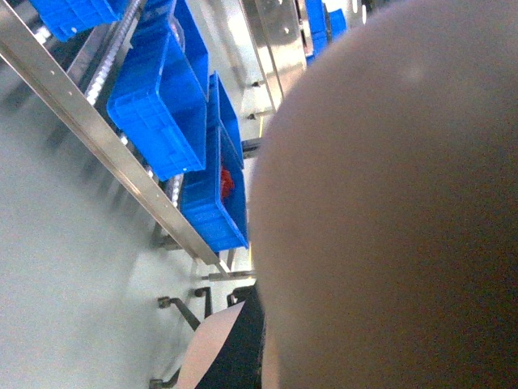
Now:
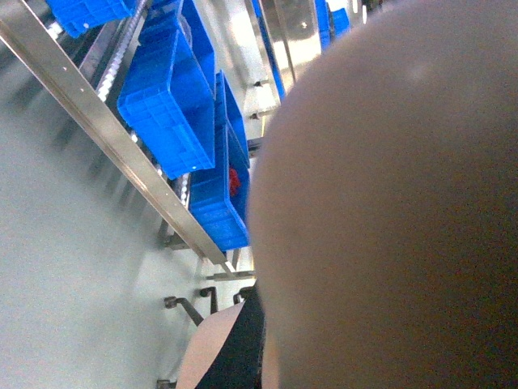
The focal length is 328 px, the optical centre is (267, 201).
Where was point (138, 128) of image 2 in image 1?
[128, 130]
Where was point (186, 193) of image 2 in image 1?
[178, 194]
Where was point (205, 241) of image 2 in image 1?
[197, 241]
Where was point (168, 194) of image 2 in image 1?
[159, 196]
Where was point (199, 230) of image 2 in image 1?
[191, 231]
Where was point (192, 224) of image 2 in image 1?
[183, 225]
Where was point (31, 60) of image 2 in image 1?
[19, 64]
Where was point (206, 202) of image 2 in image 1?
[198, 203]
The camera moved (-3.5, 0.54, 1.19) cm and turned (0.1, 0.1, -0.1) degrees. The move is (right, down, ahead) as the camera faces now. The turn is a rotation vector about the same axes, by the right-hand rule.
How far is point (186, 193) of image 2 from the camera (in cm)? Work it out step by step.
Match in image 1: (178, 194)
Lens distortion: small
Corrected for the turn = (178, 194) rotated by (-0.1, -0.1, 0.1) degrees = (177, 194)
Shift in x = 177 - 186 = -9 px, too small to triangulate
Depth: about 120.9 cm
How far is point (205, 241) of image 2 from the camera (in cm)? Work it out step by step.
Match in image 1: (197, 241)
Lens distortion: small
Corrected for the turn = (197, 241) rotated by (-0.1, -0.1, 0.1) degrees = (196, 241)
Shift in x = 196 - 205 = -9 px, too small to triangulate
Depth: about 127.9 cm
